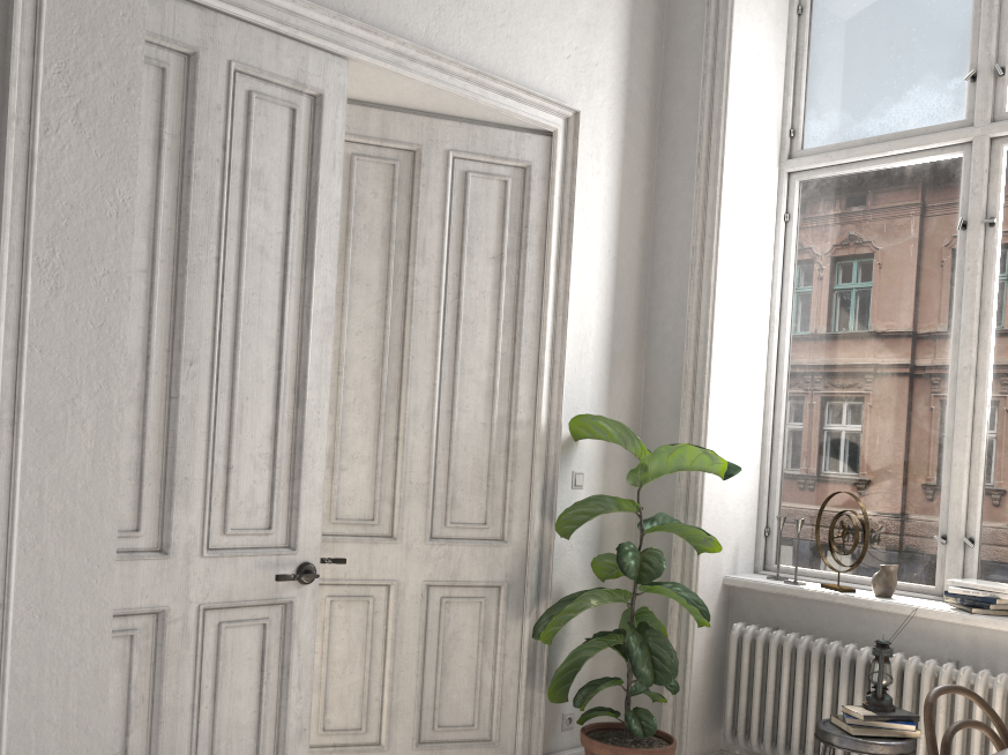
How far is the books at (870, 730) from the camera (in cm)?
373.2
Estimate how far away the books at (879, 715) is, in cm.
372.4
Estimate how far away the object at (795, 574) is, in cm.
453.2
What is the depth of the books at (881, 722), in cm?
372.5
